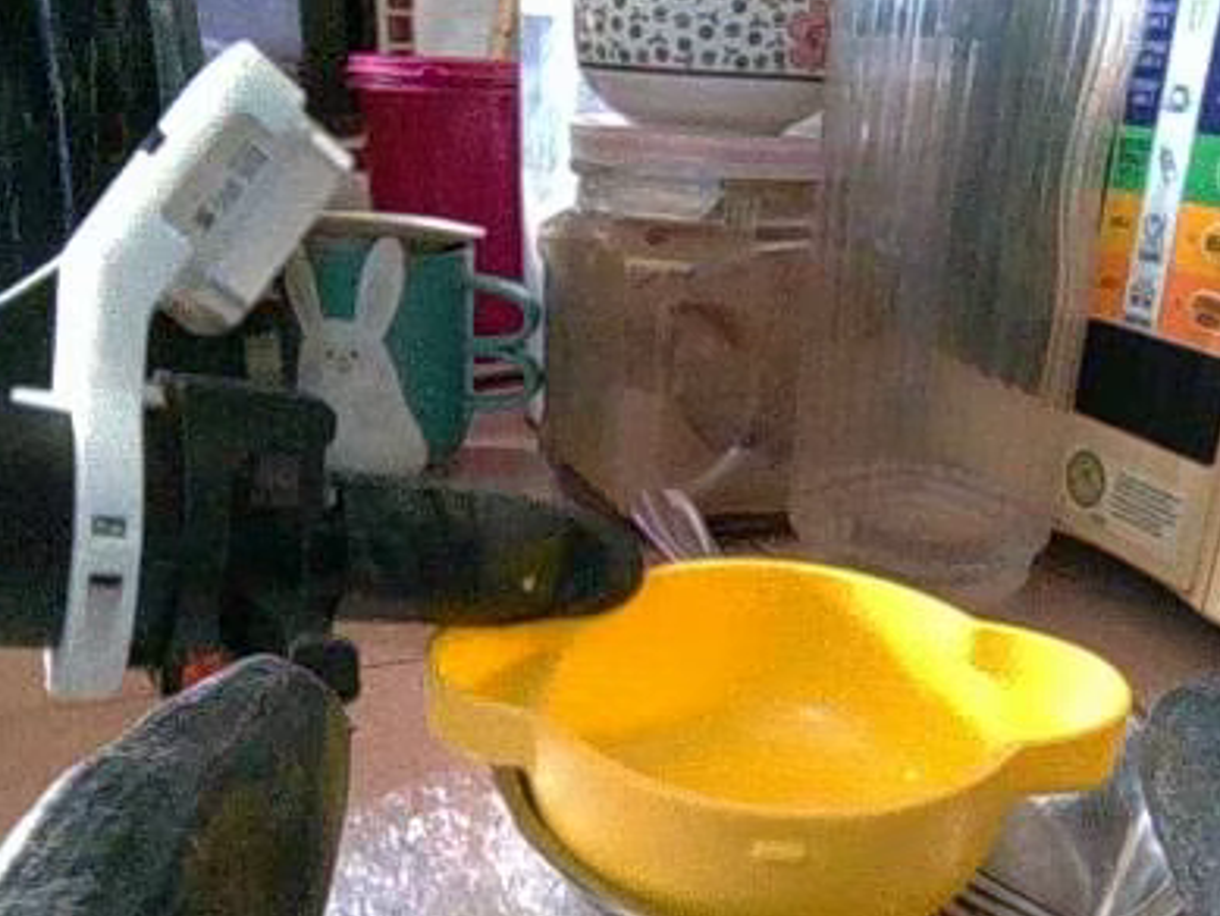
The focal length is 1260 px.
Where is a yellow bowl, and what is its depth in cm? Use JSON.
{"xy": [788, 751], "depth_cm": 30.5}
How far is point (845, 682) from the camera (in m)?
0.31
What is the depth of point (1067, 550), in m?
0.48
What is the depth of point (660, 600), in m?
0.31
